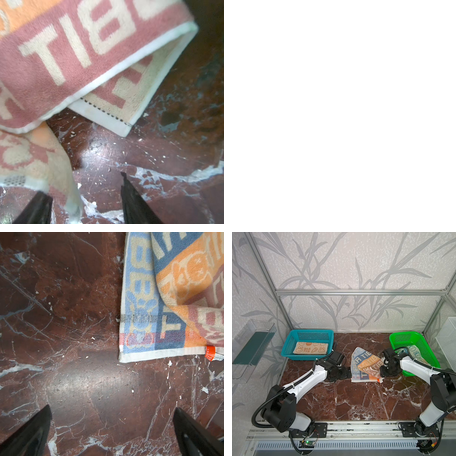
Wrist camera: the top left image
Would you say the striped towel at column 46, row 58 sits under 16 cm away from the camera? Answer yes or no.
yes

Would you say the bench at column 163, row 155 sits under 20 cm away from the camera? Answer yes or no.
yes

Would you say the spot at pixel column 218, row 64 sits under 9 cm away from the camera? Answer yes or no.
no

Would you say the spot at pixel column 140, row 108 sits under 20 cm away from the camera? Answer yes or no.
yes

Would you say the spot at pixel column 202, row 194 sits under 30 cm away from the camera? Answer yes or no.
yes

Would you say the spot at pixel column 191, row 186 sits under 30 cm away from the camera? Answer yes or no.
yes

